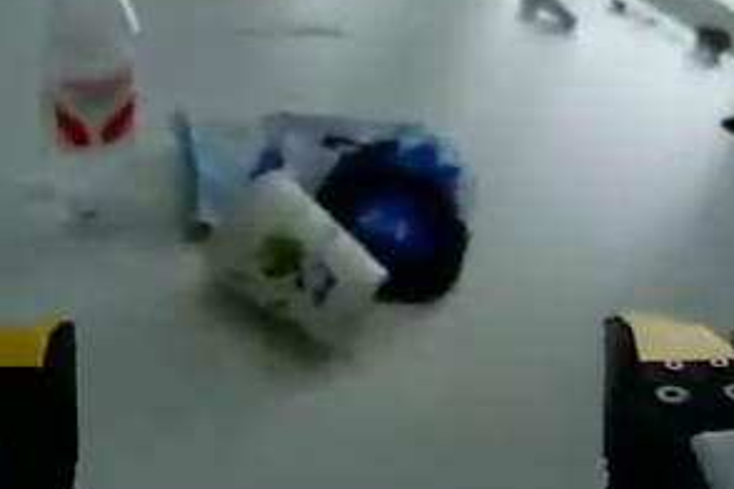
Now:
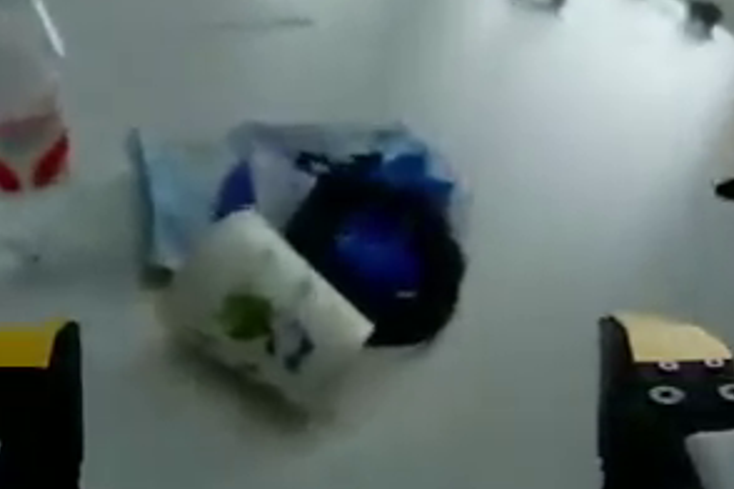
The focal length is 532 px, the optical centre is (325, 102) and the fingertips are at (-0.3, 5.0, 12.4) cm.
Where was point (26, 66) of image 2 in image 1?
[103, 43]
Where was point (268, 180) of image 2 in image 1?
[297, 156]
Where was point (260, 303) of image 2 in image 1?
[293, 244]
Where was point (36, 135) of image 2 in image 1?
[109, 96]
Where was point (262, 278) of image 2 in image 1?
[294, 224]
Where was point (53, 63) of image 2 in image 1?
[129, 41]
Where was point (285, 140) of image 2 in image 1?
[313, 127]
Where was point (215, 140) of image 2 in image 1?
[250, 124]
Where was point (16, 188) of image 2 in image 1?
[85, 143]
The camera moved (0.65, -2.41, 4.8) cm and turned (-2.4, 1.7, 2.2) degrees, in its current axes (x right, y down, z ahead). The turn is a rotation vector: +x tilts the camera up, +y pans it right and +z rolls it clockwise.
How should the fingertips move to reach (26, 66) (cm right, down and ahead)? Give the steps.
In image 1: (103, 43)
Lens distortion: too large to triangulate
Depth ≈ 19.9 cm
Right of the camera ≈ -12.7 cm
Down from the camera ≈ -1.5 cm
Offset = (right, down, depth) - fingertips = (-12.7, -1.5, 19.9) - (-0.3, 5.0, 12.4) = (-12.4, -6.5, 7.5) cm
If I closed now, would that point be between the fingertips? no
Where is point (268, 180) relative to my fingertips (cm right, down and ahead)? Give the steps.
In image 1: (297, 156)
Lens distortion: small
With the camera's turn undone = (297, 156) rotated by (2.4, -1.7, -2.2) degrees = (283, 135)
Parallax in y = 135 - 180 = -45 px
Pixels from centre = 135 - 102 = 33 px
Depth = (focal length × move down - pixels from centre × move ahead) / parallax = (532 × (-2.41) - 33 × 4.8) / (-45) = (-1282.12 - 158.4) / (-45) = -1440.52 / (-45) = 32.0 cm
Right of the camera = (x - centre x) × depth / focal length = (268 - 325) × 32.0 / 532 = -3.4 cm
Down from the camera = (y - centre y) × depth / focal length = (180 - 102) × 32.0 / 532 = 4.7 cm
Offset = (right, down, depth) - fingertips = (-3.4, 4.7, 32.0) - (-0.3, 5.0, 12.4) = (-3.1, -0.3, 19.6) cm
If I closed now, would that point be between the fingertips? no
